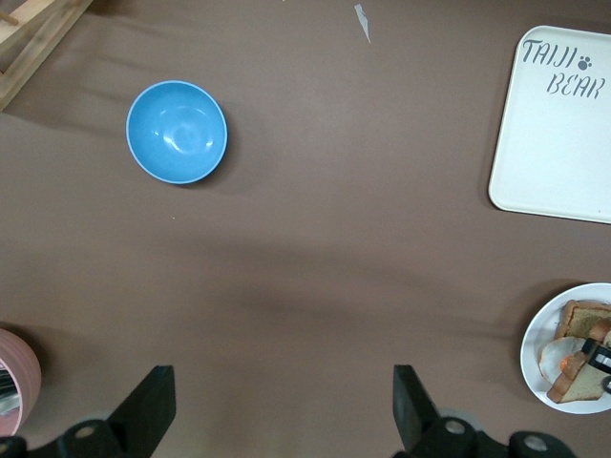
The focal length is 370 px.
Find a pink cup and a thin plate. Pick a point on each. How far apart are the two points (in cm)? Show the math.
Pink cup: at (17, 357), depth ~ 53.5 cm
Thin plate: at (552, 157), depth ~ 55.7 cm
Offset in the image plane ~ 84.8 cm
Depth offset = 55.7 - 53.5 = 2.2 cm
Distance = sqrt(offset in the image plane**2 + depth offset**2) = sqrt(84.8**2 + 2.2**2) = 84.8 cm
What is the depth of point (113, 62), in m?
0.524
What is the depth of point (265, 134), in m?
0.545
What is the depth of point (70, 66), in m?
0.524
